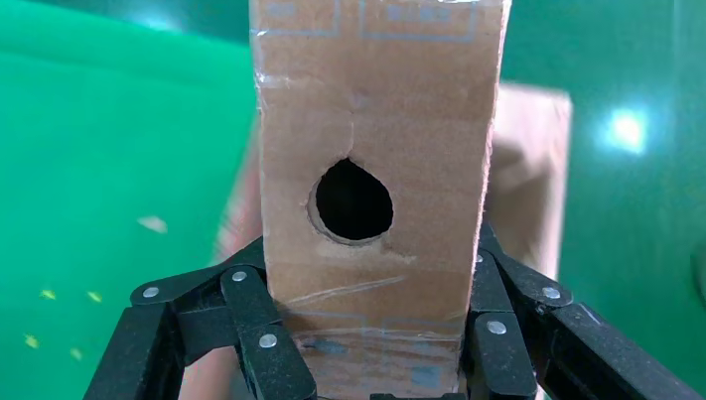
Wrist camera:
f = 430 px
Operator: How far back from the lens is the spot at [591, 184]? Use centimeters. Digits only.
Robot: 58.0
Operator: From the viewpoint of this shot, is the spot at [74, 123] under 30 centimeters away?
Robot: no
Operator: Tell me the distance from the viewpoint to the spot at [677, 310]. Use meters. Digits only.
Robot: 0.564
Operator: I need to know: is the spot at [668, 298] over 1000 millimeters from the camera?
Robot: no
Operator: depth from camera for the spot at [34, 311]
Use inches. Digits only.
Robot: 22.8
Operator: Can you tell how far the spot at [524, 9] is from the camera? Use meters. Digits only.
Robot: 0.593
